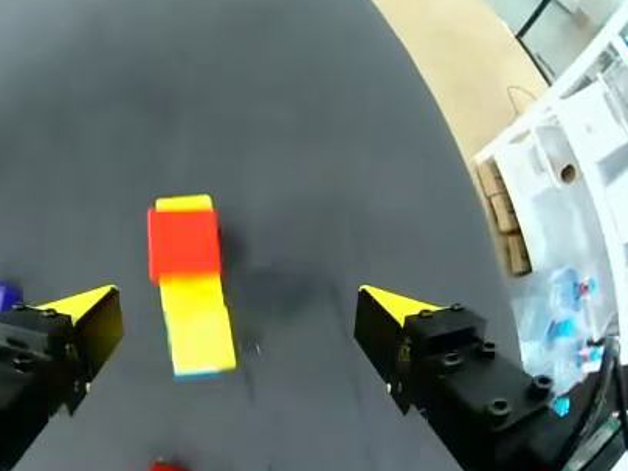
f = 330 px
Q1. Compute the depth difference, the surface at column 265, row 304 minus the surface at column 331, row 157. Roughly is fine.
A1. -0.06m

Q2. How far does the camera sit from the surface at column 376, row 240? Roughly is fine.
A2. 0.30m

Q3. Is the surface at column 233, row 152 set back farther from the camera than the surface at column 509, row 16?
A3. no

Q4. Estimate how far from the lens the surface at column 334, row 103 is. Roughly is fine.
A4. 0.33m

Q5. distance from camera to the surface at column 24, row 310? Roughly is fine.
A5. 0.06m

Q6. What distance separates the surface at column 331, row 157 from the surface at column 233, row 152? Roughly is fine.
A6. 0.09m

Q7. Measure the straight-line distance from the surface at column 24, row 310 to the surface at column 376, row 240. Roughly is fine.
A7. 0.27m

